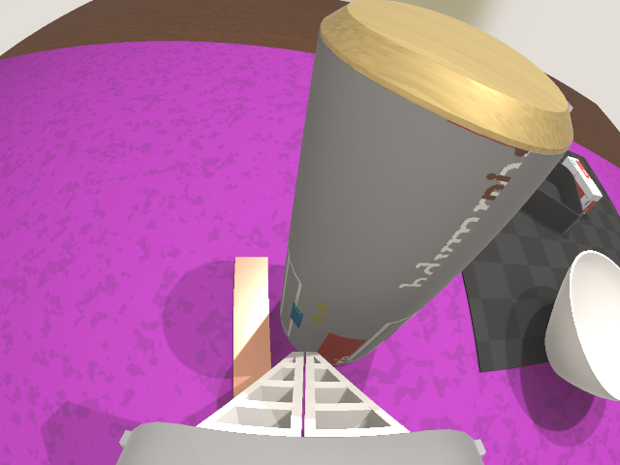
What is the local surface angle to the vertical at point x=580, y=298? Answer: 33°
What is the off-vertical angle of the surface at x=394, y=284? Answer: 0°
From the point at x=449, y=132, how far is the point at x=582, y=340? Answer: 0.227m
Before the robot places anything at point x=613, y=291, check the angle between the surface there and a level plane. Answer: 64°
